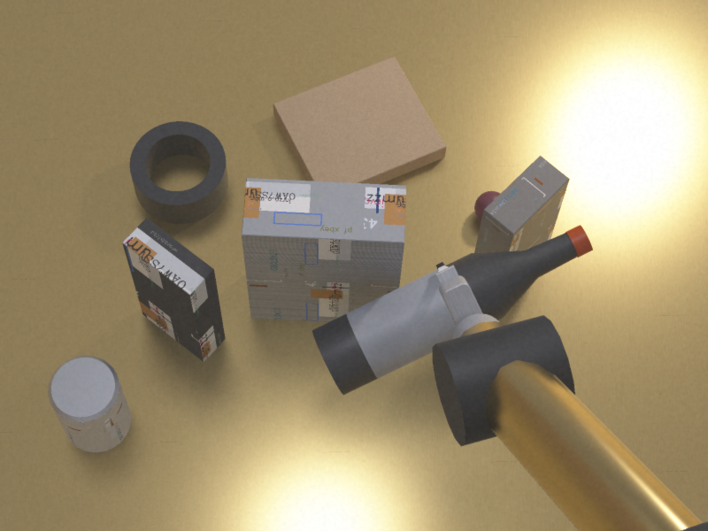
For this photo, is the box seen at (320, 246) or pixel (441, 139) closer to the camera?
The box seen at (320, 246).
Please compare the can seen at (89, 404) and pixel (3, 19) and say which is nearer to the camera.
The can seen at (89, 404).
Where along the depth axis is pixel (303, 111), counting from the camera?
About 6 feet.
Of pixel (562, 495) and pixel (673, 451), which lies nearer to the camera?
Pixel (562, 495).
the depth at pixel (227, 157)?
About 6 feet.
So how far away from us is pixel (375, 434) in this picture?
About 5 feet.
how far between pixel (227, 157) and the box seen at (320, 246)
About 1 foot.
